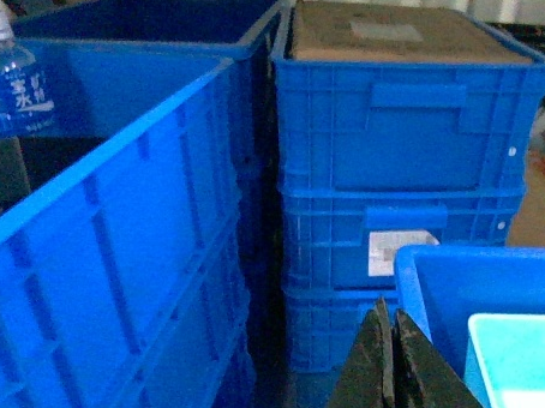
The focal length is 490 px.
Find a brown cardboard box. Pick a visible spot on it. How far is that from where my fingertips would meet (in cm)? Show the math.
Where the fingertips would meet: pixel (386, 331), depth ≈ 10.0 cm
Brown cardboard box: pixel (333, 31), depth ≈ 64.7 cm
Ahead = object depth - fingertip depth = 64.7 - 10.0 = 54.7 cm
Right of the fingertips ≈ -2.3 cm
Down from the fingertips ≈ -27.5 cm
Total distance = √(ahead² + right² + down²) = √(54.7² + (-2.3)² + (-27.5)²) = 61.3 cm
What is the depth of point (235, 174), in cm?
60.8
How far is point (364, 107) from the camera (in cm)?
54.2
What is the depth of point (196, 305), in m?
0.477
